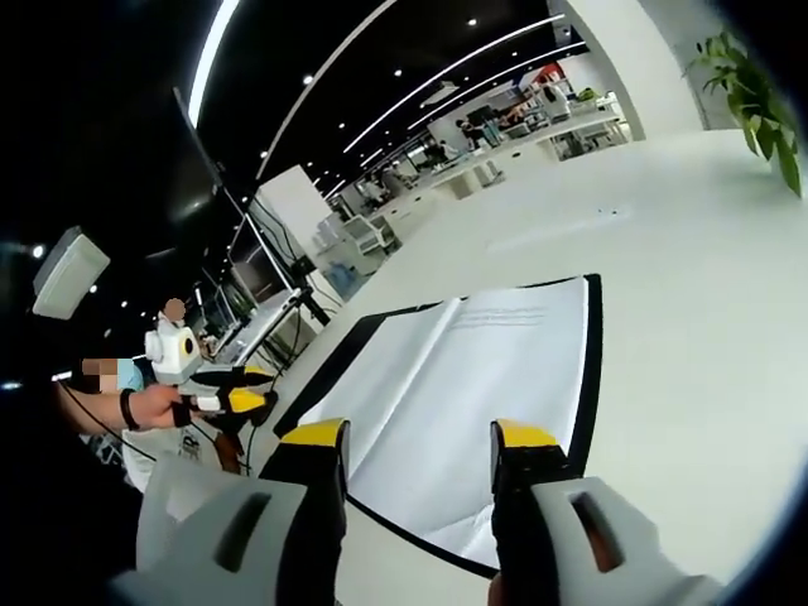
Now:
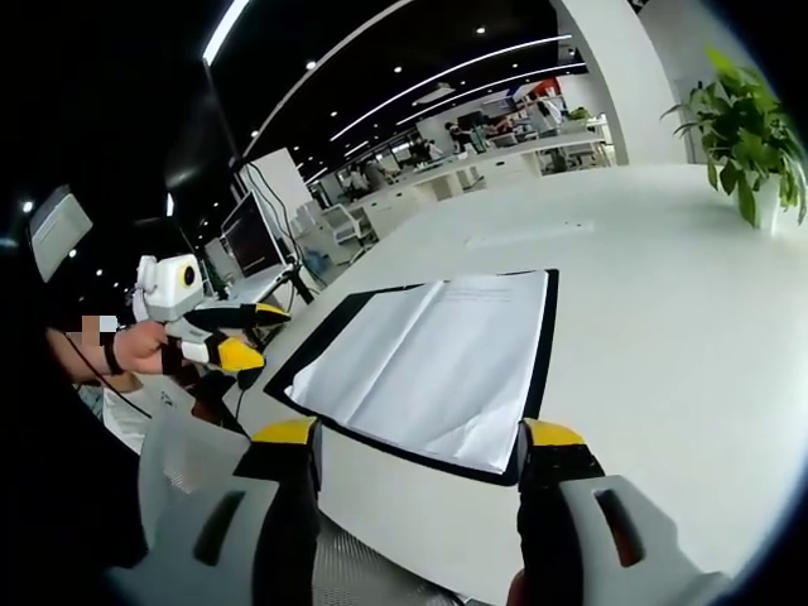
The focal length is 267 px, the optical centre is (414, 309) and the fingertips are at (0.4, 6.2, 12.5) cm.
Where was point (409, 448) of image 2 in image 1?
[416, 532]
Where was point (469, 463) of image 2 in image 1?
[482, 561]
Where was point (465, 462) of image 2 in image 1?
[478, 559]
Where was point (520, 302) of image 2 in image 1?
[557, 320]
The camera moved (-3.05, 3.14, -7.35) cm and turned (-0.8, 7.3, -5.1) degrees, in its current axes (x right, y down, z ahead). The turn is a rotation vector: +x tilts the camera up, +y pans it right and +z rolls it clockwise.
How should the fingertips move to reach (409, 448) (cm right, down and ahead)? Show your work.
In image 1: (416, 532)
Lens distortion: too large to triangulate
Estimated depth ≈ 22.8 cm
Right of the camera ≈ -0.5 cm
Down from the camera ≈ 13.3 cm
From the fingertips = (right, down, depth) - fingertips = (-0.5, 13.3, 22.8) - (0.4, 6.2, 12.5) = (-0.9, 7.1, 10.3) cm
Between the fingers? no
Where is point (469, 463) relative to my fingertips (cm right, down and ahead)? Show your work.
In image 1: (482, 561)
Lens distortion: too large to triangulate
Estimated depth ≈ 19.2 cm
Right of the camera ≈ 4.5 cm
Down from the camera ≈ 12.9 cm
From the fingertips = (right, down, depth) - fingertips = (4.5, 12.9, 19.2) - (0.4, 6.2, 12.5) = (4.1, 6.7, 6.7) cm
Between the fingers? no
